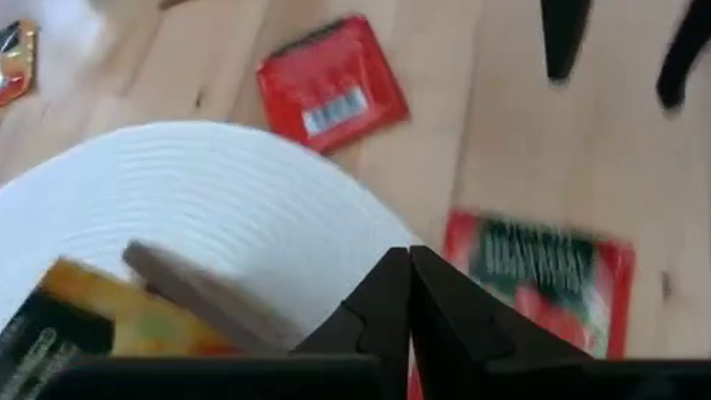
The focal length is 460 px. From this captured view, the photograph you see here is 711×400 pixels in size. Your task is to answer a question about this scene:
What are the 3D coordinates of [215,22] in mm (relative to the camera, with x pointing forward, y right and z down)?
(278, -84, -108)

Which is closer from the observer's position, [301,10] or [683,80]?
[683,80]

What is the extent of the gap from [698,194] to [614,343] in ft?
0.204

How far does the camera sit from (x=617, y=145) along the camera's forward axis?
174mm

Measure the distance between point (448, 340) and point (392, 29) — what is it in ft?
0.641

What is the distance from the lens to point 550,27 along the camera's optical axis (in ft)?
0.444

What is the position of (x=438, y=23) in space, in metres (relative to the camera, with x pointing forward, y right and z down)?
(0.225, 0.041, -0.088)

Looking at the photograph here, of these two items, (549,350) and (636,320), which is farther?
(636,320)

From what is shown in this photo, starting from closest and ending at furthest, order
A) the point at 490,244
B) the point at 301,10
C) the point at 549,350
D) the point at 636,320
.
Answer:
the point at 549,350 → the point at 636,320 → the point at 490,244 → the point at 301,10

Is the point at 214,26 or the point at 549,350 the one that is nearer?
the point at 549,350

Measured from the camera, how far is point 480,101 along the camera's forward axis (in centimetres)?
20.1

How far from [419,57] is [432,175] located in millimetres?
64

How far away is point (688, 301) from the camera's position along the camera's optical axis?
147 mm

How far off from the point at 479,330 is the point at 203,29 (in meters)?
0.270

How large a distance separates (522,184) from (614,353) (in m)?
0.068

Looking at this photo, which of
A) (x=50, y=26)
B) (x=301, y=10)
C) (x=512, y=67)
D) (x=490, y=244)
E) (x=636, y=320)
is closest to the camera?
(x=636, y=320)

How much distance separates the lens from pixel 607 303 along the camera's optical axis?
154mm

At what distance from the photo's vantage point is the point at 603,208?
0.548ft

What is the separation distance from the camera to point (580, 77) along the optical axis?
0.624 feet

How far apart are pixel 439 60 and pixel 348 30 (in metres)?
0.053

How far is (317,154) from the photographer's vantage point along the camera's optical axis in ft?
0.699

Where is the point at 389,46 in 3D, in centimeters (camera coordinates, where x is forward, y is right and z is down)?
(22.9, 1.7, -7.7)

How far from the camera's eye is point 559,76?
0.142m
